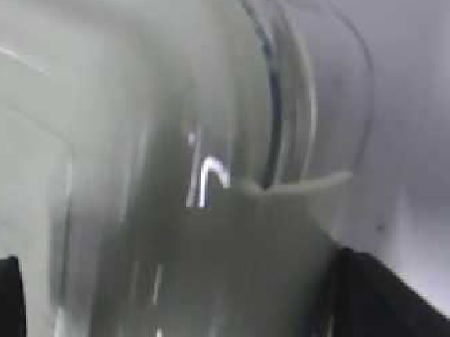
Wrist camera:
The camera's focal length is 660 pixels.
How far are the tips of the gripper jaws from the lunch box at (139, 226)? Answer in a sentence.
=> The gap from the gripper tips to the lunch box at (139, 226) is around 22 mm.
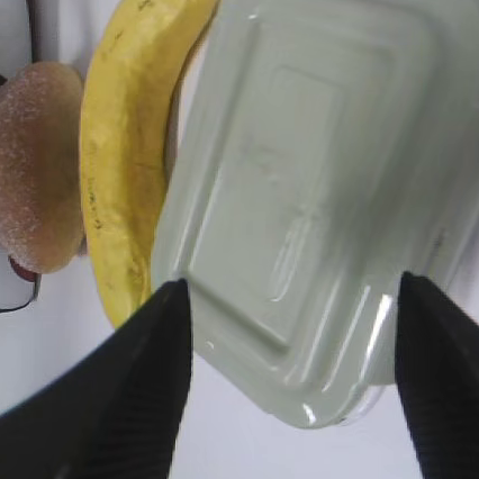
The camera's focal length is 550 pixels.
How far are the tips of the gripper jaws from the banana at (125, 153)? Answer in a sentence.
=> The gap from the gripper tips to the banana at (125, 153) is around 176 mm.
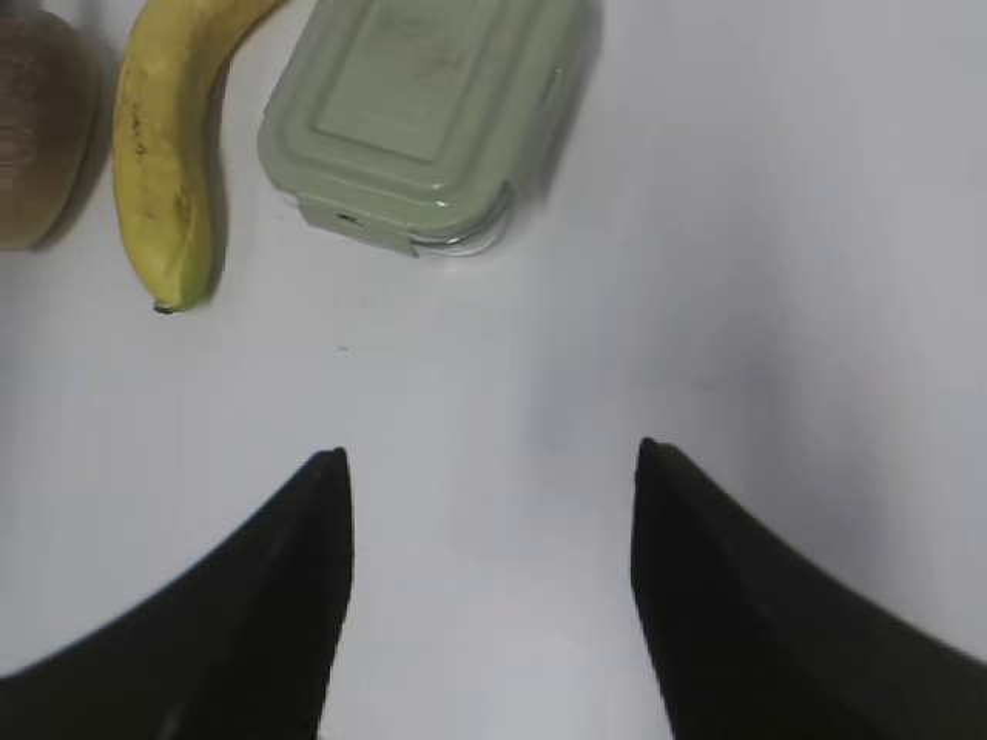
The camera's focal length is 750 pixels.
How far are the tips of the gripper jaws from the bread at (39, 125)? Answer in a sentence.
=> The gap from the gripper tips to the bread at (39, 125) is around 305 mm.
